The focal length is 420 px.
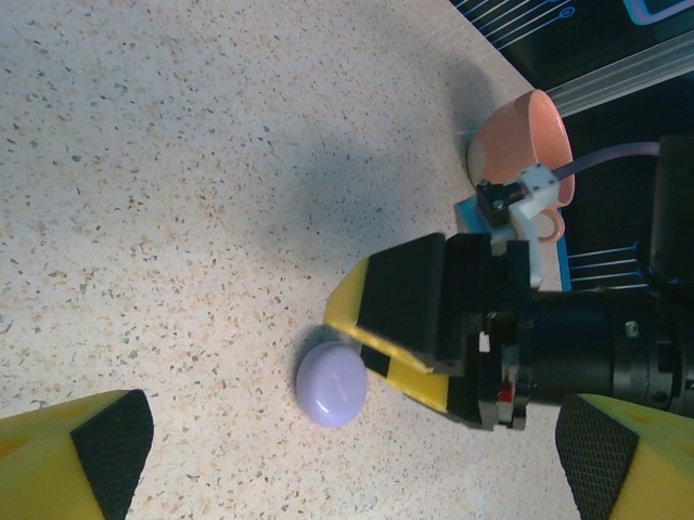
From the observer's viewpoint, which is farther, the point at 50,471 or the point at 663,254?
the point at 663,254

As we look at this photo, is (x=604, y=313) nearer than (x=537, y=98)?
Yes

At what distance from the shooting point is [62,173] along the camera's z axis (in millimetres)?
179

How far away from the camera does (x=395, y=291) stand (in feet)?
0.614

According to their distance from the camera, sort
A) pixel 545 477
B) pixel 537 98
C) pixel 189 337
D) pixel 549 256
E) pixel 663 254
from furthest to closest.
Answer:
pixel 549 256
pixel 545 477
pixel 537 98
pixel 189 337
pixel 663 254

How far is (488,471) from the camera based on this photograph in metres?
0.382

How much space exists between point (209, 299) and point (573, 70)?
25.96 inches

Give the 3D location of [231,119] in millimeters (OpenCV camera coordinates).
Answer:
(-67, -81, 245)

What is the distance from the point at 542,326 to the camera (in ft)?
0.625

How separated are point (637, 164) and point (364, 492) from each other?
60.9 centimetres

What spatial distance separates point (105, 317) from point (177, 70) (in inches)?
5.29

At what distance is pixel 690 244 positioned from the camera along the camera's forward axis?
6.48 inches

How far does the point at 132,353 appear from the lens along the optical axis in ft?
0.614

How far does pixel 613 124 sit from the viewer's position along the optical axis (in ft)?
2.102

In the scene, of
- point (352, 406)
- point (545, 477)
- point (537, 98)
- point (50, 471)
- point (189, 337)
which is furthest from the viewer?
point (545, 477)

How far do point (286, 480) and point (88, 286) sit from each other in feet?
0.476

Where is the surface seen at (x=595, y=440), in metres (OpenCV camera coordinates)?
(0.048, 0.035, 0.080)

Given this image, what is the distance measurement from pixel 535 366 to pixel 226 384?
150 mm

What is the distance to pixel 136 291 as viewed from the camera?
19.2 cm

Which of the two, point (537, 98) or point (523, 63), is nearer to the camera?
point (537, 98)

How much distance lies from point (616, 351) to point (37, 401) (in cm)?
23.4

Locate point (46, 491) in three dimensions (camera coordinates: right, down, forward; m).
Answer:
(-0.047, 0.036, 0.065)

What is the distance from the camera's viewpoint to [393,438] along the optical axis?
298 millimetres
